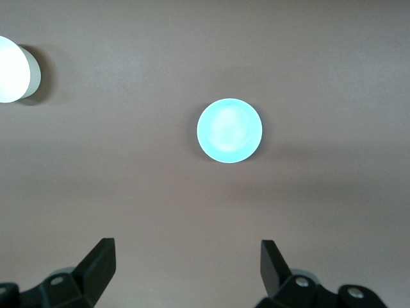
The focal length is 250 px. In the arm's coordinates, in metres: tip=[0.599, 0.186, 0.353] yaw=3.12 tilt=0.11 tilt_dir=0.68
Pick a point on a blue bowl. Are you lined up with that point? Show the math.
Blue bowl: at (230, 130)
Where the gripper would land: (212, 155)
Gap right in the picture ~ 0.034 m
Gap up in the picture ~ 0.045 m
Picture right, in the arm's axes = (cos(yaw), sin(yaw)) = (cos(3.12), sin(3.12)) = (-1.000, 0.022)
Picture up, in the arm's axes = (-sin(yaw), cos(yaw)) = (-0.022, -1.000)
Move = gap right * picture right + gap up * picture up = 0.034 * (-1.000, 0.022) + 0.045 * (-0.022, -1.000) = (-0.035, -0.044) m
New position = tip + move = (0.599, 0.186) + (-0.035, -0.044) = (0.564, 0.142) m
Length of the move = sqrt((-0.035)**2 + (-0.044)**2) = 0.056 m
Lined up (within 0.02 m)? 0.056 >= 0.02, so no
